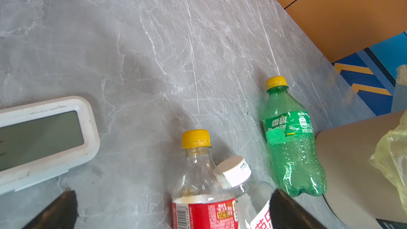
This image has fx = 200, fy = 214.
Which is closer to the end-of-arm tool, the white digital clock seen at (22, 144) or the red-labelled bottle seen at (204, 221)?
Closer one's the red-labelled bottle.

